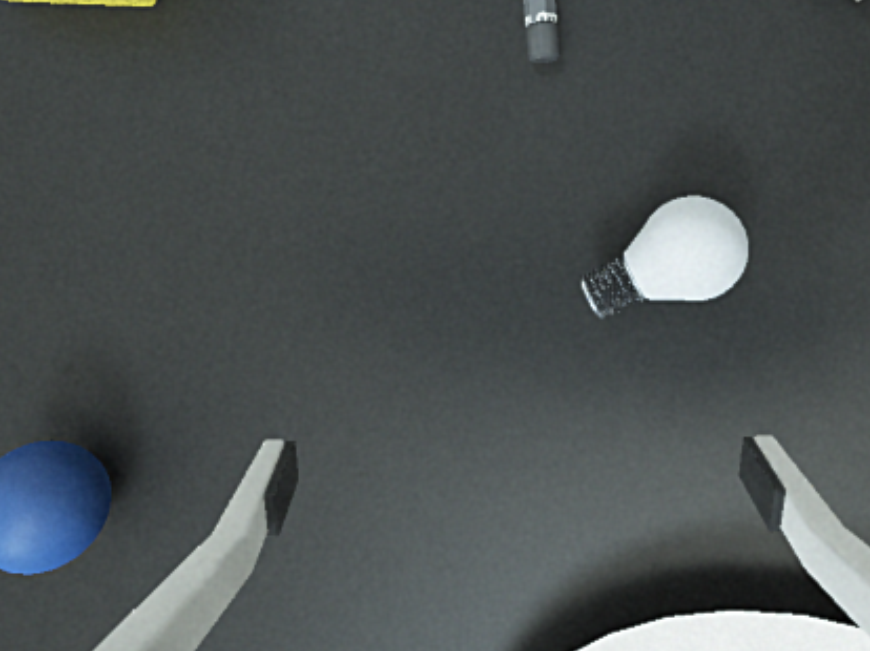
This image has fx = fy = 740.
Looking at the image, does the bulb at [673, 257] sit to the right of the end effector? True or false?
true
What lateral correction lines the TCP up with the spot at pixel [118, 276]?
left: 0.139 m
Compute the distance along the gripper's forward axis from the finger tips to the bulb at [673, 257].
0.038 m
Which direction and how far sideways to align the fingertips with the ball at [38, 507]?
left: 0.148 m
Which way and how far, horizontally and vertically, to line the fingers up with the spot at pixel [402, 479]?
left: 0.033 m and down: 0.054 m
